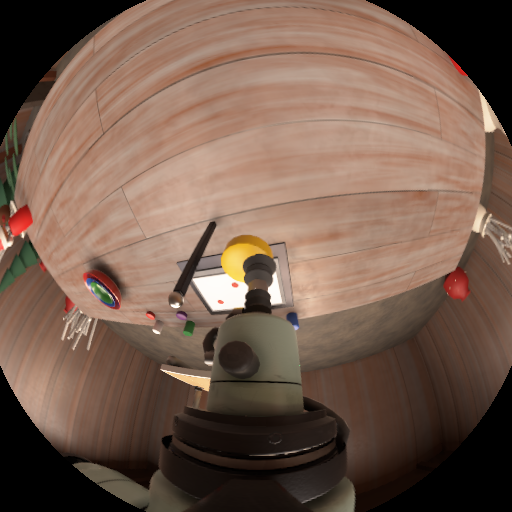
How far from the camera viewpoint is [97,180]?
241mm

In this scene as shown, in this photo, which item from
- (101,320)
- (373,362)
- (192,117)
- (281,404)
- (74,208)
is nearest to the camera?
(281,404)

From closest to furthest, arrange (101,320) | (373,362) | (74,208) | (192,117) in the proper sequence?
(192,117) → (74,208) → (101,320) → (373,362)

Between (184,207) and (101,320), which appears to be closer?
(184,207)

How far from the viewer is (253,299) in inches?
3.59

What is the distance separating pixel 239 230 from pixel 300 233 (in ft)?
0.40

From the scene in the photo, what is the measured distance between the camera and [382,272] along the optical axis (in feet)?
1.26

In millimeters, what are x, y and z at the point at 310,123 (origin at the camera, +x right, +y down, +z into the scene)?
(88, -214, 201)

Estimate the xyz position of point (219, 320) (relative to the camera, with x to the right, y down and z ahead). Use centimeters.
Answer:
(-12.2, 21.6, 52.6)

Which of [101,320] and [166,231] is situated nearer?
[166,231]

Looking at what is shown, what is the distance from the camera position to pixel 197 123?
204mm

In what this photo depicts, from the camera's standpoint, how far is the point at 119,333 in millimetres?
2847

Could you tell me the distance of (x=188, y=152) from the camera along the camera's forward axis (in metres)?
0.23

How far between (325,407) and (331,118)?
13.28 inches

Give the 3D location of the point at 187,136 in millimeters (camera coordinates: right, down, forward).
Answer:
(-116, -202, 217)

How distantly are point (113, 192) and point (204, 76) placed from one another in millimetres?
305

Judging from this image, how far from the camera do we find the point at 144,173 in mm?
250

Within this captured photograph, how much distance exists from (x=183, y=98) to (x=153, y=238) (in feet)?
0.99

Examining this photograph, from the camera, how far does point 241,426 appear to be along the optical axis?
0.03m

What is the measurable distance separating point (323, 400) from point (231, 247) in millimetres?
4694

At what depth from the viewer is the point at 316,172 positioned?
252 millimetres

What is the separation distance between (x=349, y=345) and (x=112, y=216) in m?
3.58

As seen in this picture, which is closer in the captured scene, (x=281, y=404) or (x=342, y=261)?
(x=281, y=404)
